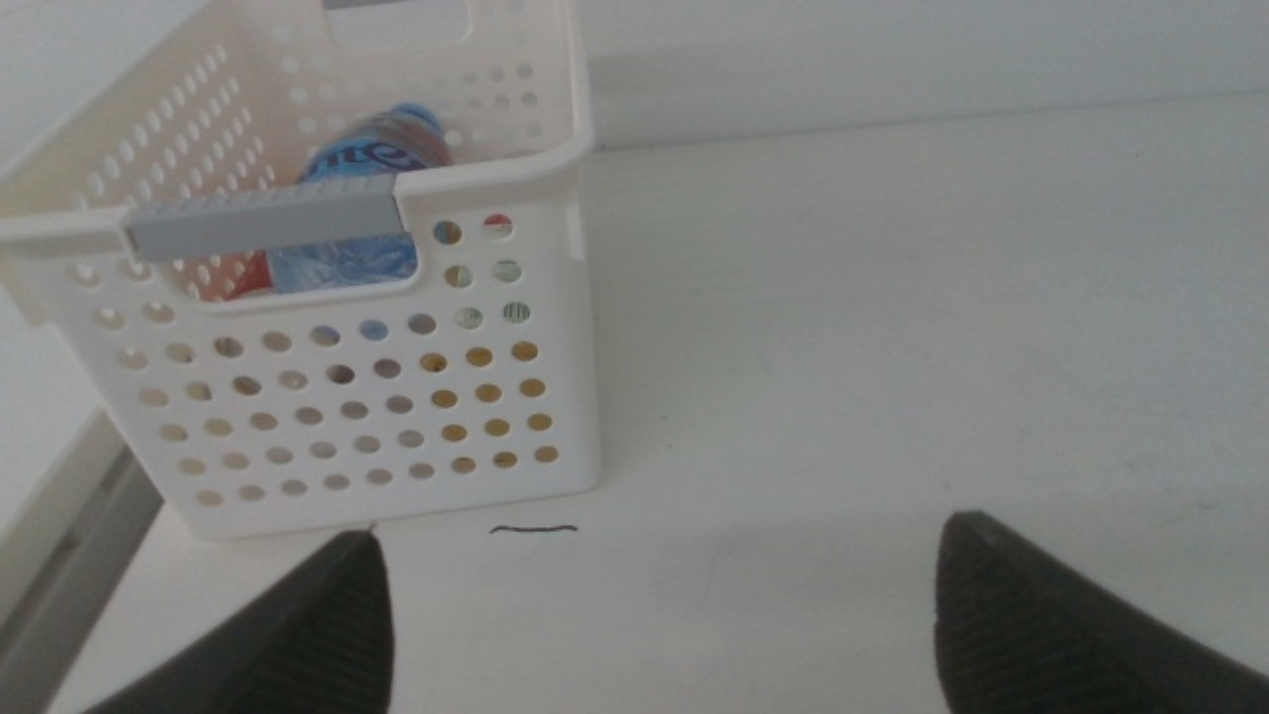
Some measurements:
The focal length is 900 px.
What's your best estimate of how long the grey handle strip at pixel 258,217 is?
7.6 cm.

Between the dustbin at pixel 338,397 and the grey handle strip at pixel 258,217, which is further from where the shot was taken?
The dustbin.

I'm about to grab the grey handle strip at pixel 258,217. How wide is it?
1.6 cm.

